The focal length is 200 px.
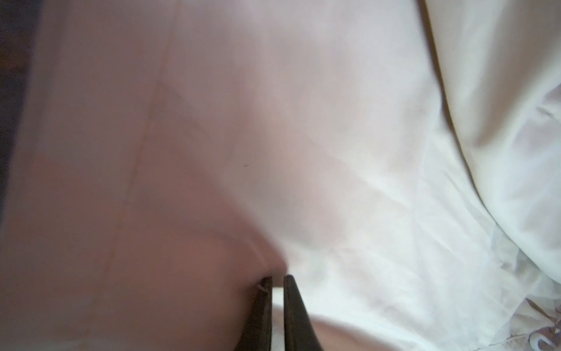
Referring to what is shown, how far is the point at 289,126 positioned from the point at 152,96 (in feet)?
0.16

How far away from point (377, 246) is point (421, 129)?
6.7cm

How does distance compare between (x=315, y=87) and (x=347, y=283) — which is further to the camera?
(x=347, y=283)

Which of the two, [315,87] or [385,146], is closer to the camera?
[315,87]

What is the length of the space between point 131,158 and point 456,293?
23.4 cm

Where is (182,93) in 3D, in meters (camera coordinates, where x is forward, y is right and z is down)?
(0.065, -0.032, -0.026)

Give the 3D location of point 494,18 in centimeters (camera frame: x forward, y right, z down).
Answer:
(11.2, 12.0, -8.2)

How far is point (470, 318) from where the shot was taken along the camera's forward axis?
0.18 meters

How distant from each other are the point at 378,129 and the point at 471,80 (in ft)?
0.23

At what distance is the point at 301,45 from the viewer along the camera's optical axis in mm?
79

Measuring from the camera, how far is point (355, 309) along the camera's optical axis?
0.12 m

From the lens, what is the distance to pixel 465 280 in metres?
0.16

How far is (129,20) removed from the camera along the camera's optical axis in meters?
0.06

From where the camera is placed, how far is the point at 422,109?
0.11 m

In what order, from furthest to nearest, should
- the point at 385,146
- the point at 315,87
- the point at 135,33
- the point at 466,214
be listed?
the point at 466,214, the point at 385,146, the point at 315,87, the point at 135,33

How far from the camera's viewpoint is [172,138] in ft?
0.22

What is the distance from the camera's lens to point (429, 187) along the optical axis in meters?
0.12

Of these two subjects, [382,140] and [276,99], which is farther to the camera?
[382,140]

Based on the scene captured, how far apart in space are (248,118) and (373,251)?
0.318ft

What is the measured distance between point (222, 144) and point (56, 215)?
0.05 metres

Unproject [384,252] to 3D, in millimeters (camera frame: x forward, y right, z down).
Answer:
(117, 61, 42)

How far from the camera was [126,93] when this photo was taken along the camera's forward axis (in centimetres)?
6.3

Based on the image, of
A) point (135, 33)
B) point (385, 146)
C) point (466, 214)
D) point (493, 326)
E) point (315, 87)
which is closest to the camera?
point (135, 33)
